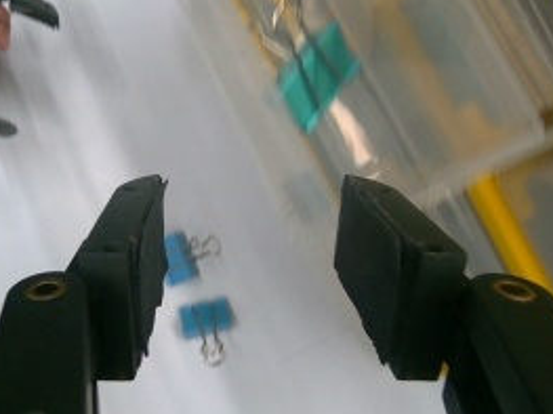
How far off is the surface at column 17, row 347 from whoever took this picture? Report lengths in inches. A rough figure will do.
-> 2 in
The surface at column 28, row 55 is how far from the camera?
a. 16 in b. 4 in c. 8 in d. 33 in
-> a
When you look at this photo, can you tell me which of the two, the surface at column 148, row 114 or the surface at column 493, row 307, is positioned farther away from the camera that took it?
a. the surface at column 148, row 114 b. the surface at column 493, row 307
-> a
